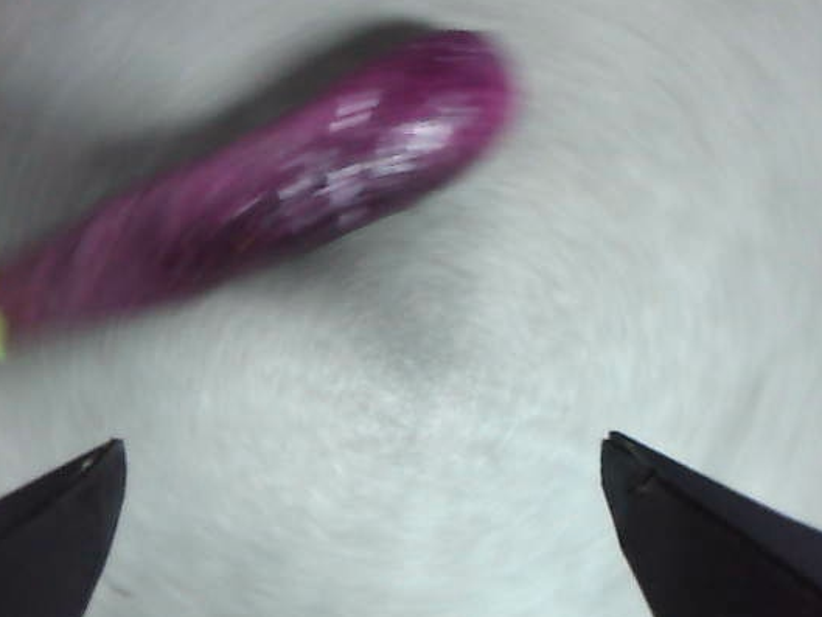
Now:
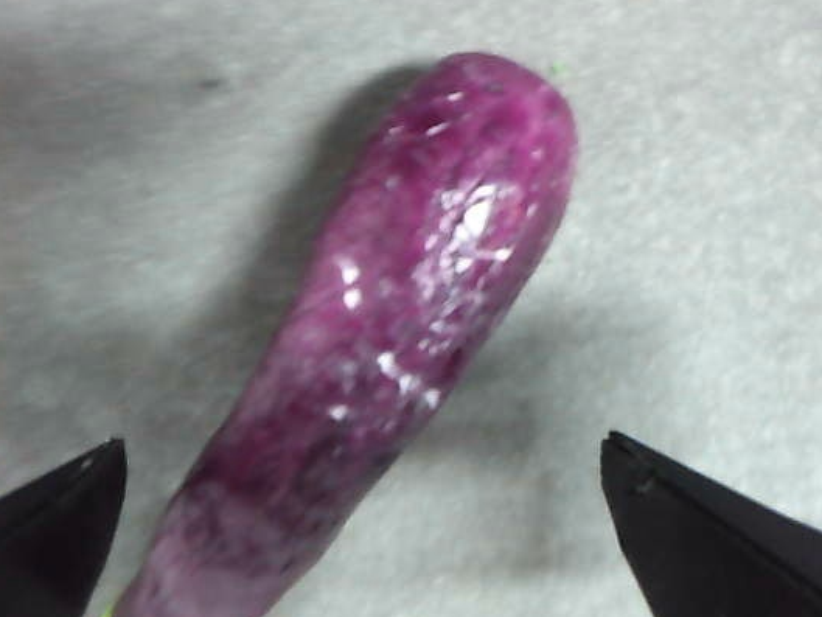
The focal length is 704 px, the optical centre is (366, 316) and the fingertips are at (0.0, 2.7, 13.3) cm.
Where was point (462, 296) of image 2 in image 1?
[404, 166]
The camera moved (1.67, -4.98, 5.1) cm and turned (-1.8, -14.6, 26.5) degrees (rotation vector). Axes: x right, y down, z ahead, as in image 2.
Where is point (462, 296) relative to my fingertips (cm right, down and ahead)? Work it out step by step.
In image 1: (404, 166)
Lens distortion: small
Corrected for the turn = (404, 166) rotated by (1.8, 14.6, -26.5) degrees = (504, 95)
Disparity in y = 95 - 296 = -201 px
Pixels from centre = 95 - 316 = -221 px
Depth = (focal length · move down - pixels from centre · move ahead) / disparity = (704 · (-4.98) - (-221) · 5.1) / (-201) = (-3505.92 - (-1127.1)) / (-201) = -2378.82 / (-201) = 11.8 cm
Right of the camera = (x - centre x) · depth / focal length = (462 - 366) · 11.8 / 704 = 1.6 cm
Down from the camera = (y - centre y) · depth / focal length = (296 - 316) · 11.8 / 704 = -0.3 cm
Offset = (right, down, depth) - fingertips = (1.6, -0.3, 11.8) - (0.0, 2.7, 13.3) = (1.6, -3.0, -1.5) cm
Is that point where the fingertips would close? no
